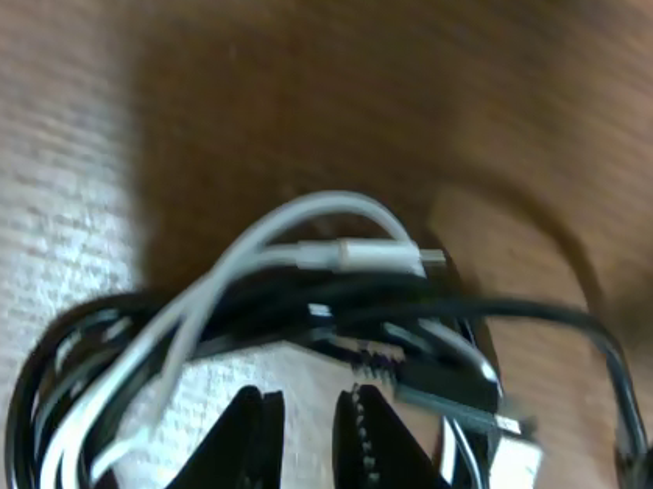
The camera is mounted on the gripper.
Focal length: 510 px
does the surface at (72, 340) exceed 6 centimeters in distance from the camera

yes

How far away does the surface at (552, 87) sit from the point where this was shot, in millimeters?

111 millimeters

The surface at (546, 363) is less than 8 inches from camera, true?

yes

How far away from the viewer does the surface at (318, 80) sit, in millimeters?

102 millimeters

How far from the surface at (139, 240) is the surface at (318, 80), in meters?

0.050 meters

